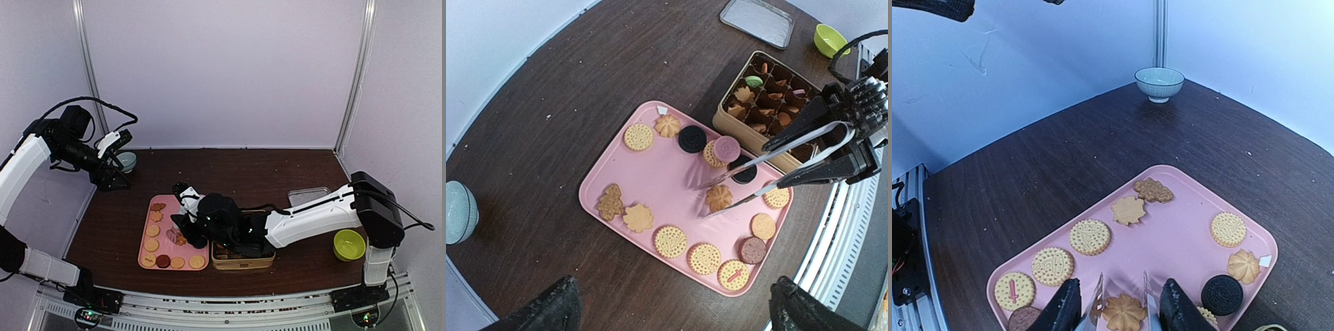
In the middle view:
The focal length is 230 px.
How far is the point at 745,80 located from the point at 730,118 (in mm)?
91

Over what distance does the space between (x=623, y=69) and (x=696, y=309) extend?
447 millimetres

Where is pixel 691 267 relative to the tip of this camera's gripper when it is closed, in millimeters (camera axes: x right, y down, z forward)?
(25, 87, 230)

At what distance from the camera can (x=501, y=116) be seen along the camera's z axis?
0.382 metres

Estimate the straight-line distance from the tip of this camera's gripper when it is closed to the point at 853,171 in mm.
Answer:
186

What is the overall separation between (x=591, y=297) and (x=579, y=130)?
10.96 inches

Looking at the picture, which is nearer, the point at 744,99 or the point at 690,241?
the point at 690,241

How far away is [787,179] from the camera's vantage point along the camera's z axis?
0.661 ft

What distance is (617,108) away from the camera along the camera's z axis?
39.7 centimetres

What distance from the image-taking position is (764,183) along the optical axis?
0.372 metres

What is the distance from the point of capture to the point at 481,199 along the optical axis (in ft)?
1.095

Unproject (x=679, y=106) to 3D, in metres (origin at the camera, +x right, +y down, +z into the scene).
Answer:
(0.012, -0.120, 0.406)

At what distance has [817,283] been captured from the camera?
0.330m

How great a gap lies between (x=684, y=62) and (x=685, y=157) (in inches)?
8.16

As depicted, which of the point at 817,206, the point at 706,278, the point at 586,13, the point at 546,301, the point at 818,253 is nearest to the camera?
the point at 546,301

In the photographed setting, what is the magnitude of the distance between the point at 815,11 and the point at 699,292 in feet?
2.796

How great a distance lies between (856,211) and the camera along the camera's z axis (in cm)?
37.0

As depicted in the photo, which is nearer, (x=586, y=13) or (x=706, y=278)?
(x=706, y=278)

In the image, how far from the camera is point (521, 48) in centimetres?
40.8

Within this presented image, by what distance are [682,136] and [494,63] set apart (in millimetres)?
445

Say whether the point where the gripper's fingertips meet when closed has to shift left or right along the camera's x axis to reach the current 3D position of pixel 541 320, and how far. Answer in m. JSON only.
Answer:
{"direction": "left", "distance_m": 0.047}

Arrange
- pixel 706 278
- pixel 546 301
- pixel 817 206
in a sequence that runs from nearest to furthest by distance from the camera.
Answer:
1. pixel 546 301
2. pixel 706 278
3. pixel 817 206

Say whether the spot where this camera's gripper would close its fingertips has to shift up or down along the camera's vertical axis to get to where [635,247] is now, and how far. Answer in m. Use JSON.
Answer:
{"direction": "down", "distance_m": 0.060}

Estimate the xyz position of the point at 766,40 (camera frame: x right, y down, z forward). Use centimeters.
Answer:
(22.4, -32.0, 46.9)

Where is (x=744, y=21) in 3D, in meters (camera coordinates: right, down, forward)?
(0.180, -0.386, 0.489)

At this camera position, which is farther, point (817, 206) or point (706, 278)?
point (817, 206)

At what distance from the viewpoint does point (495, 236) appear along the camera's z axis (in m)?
0.319
